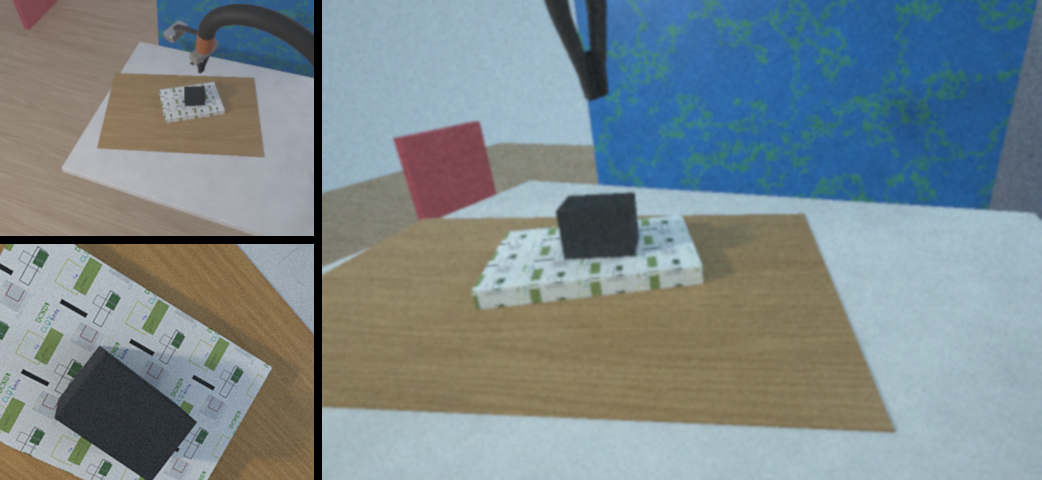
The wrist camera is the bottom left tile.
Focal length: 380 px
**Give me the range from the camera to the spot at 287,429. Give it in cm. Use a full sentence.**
The spot at 287,429 appears at a camera distance of 32.8 centimeters.

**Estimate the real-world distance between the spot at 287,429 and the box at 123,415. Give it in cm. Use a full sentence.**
The vector from the spot at 287,429 to the box at 123,415 has a length of 17.3 centimeters.

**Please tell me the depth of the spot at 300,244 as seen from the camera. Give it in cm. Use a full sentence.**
The camera sees the spot at 300,244 at a depth of 31.0 centimeters.

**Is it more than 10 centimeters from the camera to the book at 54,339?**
Yes

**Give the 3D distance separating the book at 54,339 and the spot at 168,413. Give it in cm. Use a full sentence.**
Measured point to point, the book at 54,339 and the spot at 168,413 are 9.6 centimeters apart.

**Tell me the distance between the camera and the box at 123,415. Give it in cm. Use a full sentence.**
The z-distance from the camera to the box at 123,415 is 22.1 centimeters.

